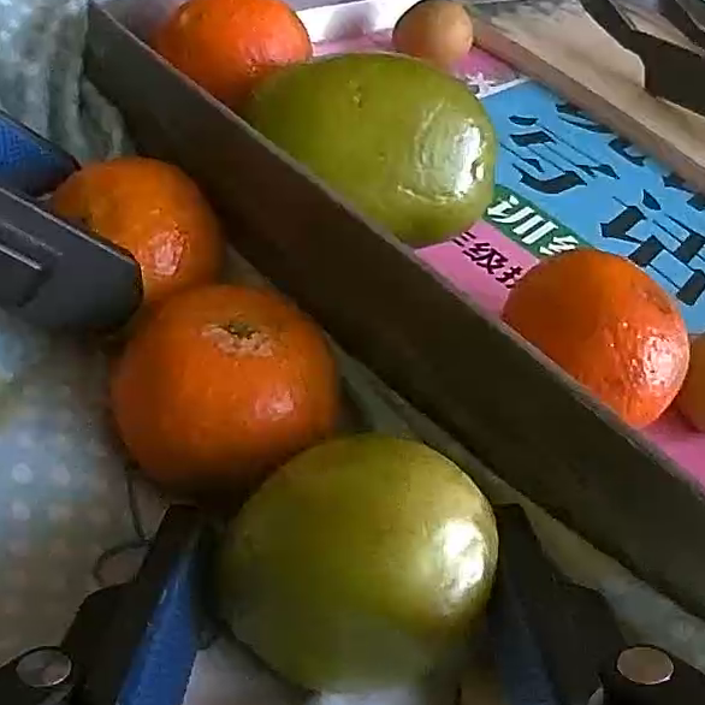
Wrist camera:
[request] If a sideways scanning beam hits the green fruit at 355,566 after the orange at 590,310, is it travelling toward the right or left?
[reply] left
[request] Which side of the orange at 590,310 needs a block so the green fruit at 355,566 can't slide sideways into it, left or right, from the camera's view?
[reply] left
